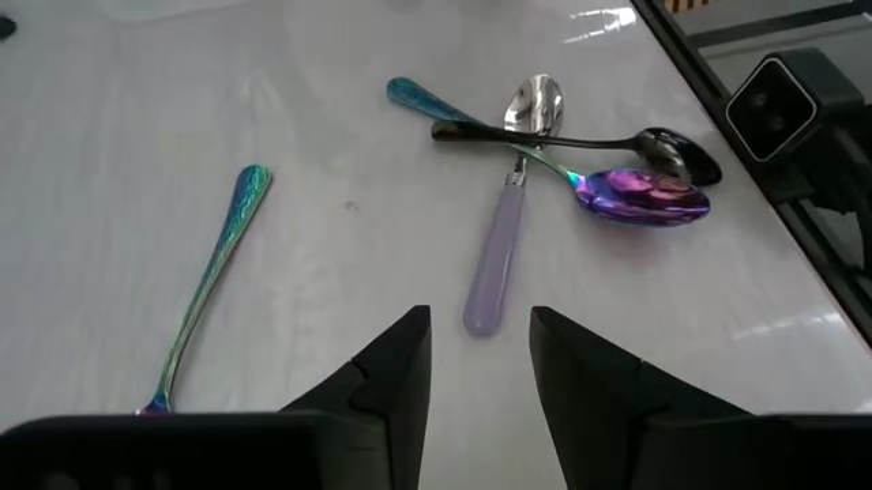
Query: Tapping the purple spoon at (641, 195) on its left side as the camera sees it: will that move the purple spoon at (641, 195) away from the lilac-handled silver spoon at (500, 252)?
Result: yes
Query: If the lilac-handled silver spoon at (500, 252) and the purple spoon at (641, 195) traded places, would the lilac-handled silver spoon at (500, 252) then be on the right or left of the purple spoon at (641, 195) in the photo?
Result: right
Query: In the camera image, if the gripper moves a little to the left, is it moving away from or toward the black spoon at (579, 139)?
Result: away from
